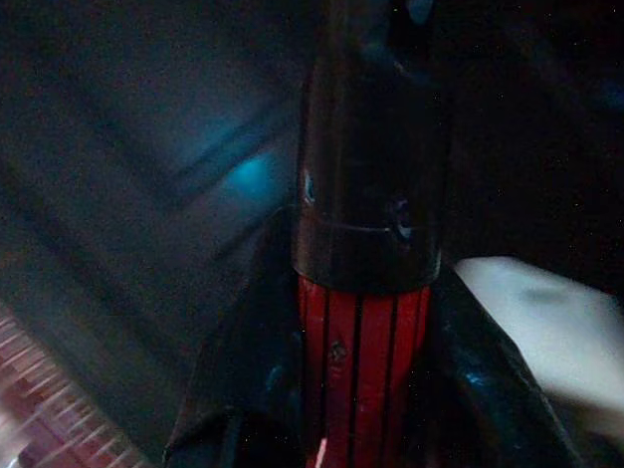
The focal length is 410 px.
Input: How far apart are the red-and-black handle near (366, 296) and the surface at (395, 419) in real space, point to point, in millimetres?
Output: 22 millimetres
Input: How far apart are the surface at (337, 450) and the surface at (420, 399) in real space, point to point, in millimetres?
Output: 16 millimetres
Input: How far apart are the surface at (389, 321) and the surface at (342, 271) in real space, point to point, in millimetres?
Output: 11 millimetres
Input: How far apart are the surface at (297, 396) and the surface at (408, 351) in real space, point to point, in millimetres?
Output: 19 millimetres
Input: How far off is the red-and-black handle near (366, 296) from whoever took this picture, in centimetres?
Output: 5.9 centimetres
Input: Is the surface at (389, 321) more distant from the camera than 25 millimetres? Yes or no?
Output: Yes
